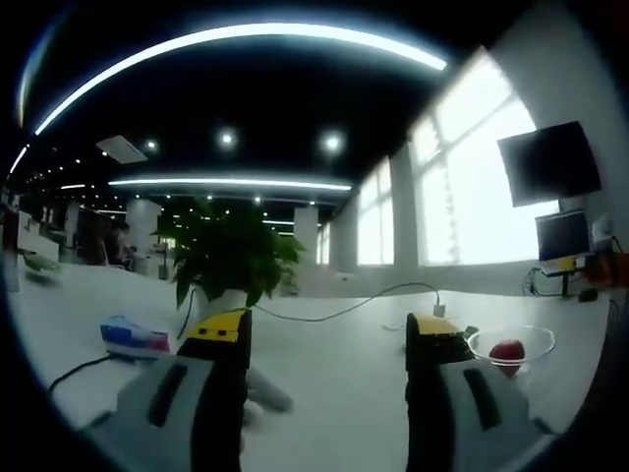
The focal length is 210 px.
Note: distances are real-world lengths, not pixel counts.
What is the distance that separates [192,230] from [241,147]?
338.2 centimetres

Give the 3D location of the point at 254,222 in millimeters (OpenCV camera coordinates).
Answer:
(-154, -8, 450)

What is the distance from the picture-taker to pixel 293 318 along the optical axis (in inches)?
26.37

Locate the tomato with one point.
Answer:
(507, 350)

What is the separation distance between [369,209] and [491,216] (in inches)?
105.56

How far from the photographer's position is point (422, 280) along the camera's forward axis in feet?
6.948

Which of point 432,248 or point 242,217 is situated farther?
point 432,248

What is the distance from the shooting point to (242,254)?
1.340 feet

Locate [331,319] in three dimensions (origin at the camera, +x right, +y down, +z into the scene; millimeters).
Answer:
(32, 323, 676)

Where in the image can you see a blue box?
(134,335)

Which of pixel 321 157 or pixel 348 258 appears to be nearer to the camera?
pixel 321 157

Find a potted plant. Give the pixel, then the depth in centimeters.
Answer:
(231, 250), 39.8 centimeters

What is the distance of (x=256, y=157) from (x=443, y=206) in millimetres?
3159

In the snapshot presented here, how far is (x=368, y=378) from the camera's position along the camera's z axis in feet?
0.872

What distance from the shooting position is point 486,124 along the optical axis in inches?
47.46

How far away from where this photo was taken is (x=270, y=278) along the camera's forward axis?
44.7 centimetres

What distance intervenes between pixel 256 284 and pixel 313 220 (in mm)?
5145

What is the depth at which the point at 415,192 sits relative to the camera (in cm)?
238.3

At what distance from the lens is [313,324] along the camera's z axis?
1.985 ft

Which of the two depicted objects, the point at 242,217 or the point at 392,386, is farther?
the point at 242,217
